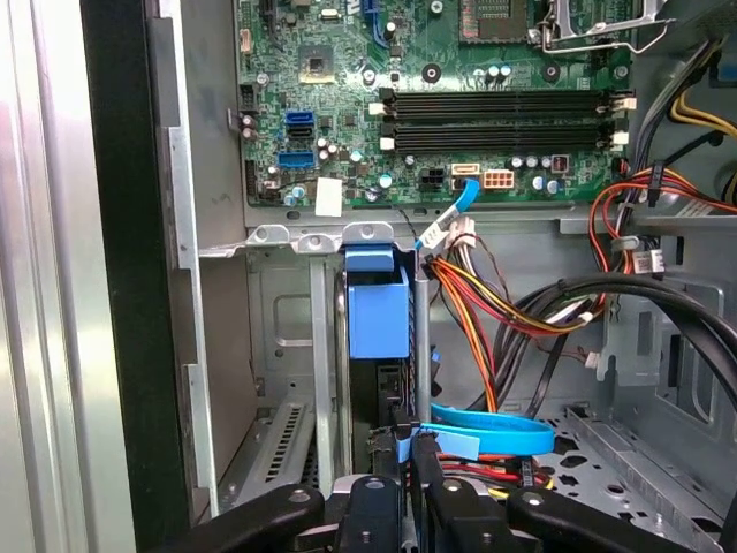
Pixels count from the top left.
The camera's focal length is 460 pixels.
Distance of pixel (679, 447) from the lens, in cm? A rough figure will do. ~25 cm
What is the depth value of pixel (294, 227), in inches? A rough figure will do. ~12 in
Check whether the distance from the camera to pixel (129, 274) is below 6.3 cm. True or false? False
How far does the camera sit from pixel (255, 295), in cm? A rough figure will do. ~32 cm
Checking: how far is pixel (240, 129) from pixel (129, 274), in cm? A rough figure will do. ~17 cm
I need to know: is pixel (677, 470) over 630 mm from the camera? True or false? False
